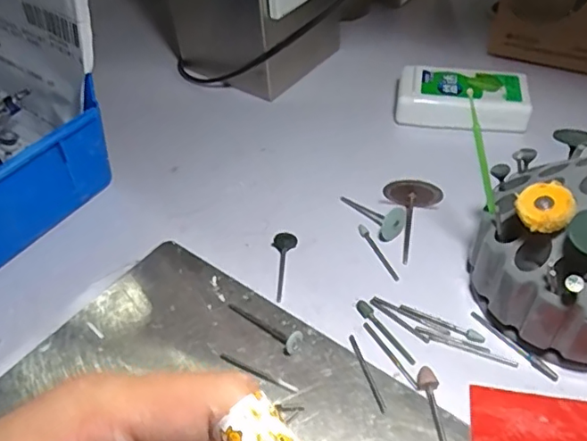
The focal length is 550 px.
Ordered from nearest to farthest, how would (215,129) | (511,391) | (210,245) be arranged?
(511,391)
(210,245)
(215,129)

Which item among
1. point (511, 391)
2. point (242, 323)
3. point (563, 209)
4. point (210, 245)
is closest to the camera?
point (563, 209)

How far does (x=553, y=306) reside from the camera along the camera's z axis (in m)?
0.242

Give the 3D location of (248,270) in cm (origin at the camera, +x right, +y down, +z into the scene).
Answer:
(-2.6, 2.9, 31.7)

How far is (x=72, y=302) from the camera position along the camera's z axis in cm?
31.1

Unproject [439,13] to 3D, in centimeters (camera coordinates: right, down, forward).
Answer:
(14.4, -20.4, 54.1)

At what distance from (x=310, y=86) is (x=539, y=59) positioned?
187mm

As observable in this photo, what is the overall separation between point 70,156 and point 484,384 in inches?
10.28

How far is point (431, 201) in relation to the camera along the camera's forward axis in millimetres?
331

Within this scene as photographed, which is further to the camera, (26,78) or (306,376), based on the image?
(26,78)

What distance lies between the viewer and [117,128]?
0.419 meters

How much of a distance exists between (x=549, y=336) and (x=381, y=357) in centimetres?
7.9

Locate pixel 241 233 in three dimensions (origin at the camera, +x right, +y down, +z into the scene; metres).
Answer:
(-0.032, 0.008, 0.337)

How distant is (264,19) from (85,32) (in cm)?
13.1

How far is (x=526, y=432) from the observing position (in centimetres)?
24.3

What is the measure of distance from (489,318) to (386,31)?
0.325 meters

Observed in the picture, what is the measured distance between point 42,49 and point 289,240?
191 millimetres

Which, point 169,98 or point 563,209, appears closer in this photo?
point 563,209

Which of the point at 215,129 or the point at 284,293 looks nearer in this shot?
the point at 284,293

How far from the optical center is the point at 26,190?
1.022 feet

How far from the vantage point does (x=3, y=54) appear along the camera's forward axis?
362 mm

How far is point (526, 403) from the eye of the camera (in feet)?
0.835

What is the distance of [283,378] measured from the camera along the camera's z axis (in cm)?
26.8
